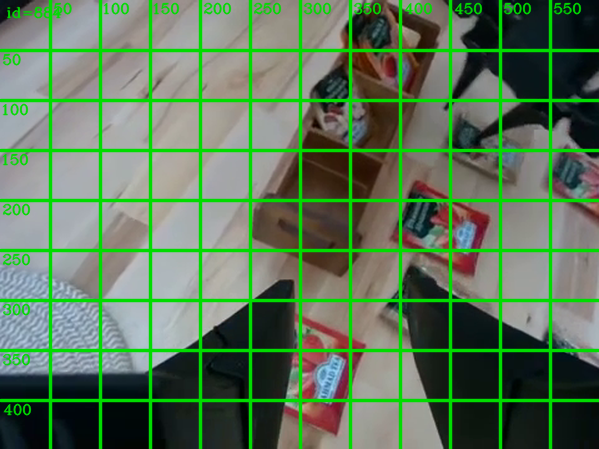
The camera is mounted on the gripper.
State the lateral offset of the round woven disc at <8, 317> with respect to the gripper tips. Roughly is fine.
Looks like 20 cm to the left.

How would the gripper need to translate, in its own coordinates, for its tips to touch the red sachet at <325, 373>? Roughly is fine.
I'd say 0 cm to the left, 13 cm down and 13 cm forward.

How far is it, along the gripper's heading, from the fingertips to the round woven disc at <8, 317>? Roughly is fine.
About 12 cm along the axis.

